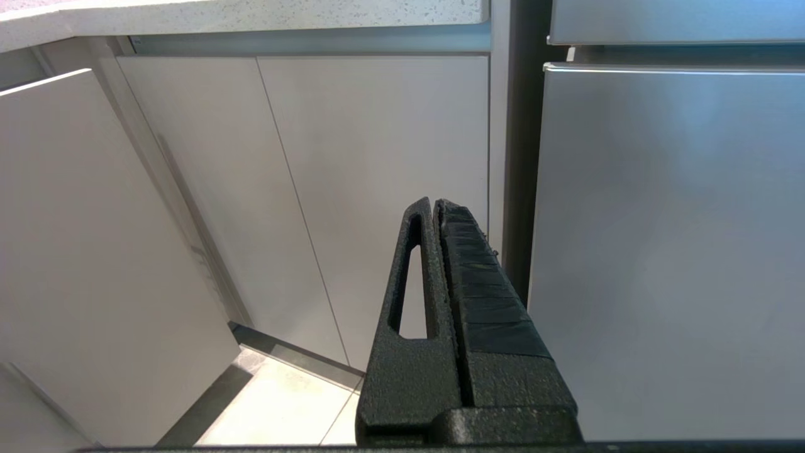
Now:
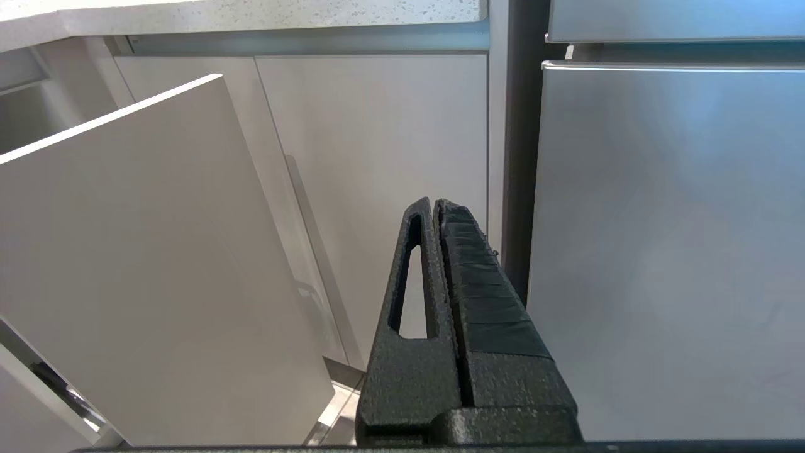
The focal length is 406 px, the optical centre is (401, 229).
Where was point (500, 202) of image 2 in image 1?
[501, 204]
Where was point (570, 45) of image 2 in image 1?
[571, 47]
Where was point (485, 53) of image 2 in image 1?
[487, 54]
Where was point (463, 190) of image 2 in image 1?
[462, 191]
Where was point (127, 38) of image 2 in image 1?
[129, 38]
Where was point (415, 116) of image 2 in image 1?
[416, 117]
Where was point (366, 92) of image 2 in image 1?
[367, 93]
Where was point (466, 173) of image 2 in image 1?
[467, 174]
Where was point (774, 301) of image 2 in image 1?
[775, 303]
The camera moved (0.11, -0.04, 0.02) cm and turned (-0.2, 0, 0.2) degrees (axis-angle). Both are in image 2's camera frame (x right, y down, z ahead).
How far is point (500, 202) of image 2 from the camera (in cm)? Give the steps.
Match in image 1: (501, 204)
Lens distortion: small
Corrected for the turn = (501, 204) rotated by (0.2, 0, -0.2) degrees = (501, 202)
Shift in x = 501 − 500 = 1 px, too small to triangulate
Estimated depth ≈ 50.5 cm
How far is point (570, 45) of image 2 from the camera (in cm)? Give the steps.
Match in image 1: (571, 47)
Lens distortion: small
Corrected for the turn = (571, 47) rotated by (0.2, 0, -0.2) degrees = (571, 45)
Shift in x = 571 − 570 = 1 px, too small to triangulate
Estimated depth ≈ 29.9 cm
